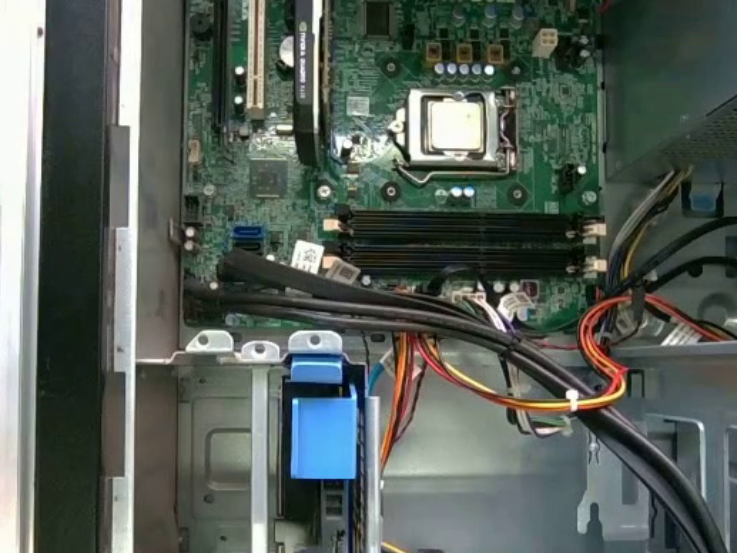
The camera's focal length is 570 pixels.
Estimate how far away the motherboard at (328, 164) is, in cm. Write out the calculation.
Physical size ≈ 24.5 cm
Edges: (183, 164), (598, 164)
Apparent size = 598 − 183 = 415 px
Depth = focal length × physical size / apparent size = 570 × 24.5 / 415 = 33.7 cm
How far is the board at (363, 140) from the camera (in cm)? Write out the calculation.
Physical size ≈ 24.5 cm
Edges: (184, 140), (598, 140)
Apparent size = 598 − 184 = 414 px
Depth = focal length × physical size / apparent size = 570 × 24.5 / 414 = 33.7 cm
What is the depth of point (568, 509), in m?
0.342
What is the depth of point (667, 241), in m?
0.340
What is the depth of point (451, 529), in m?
0.338
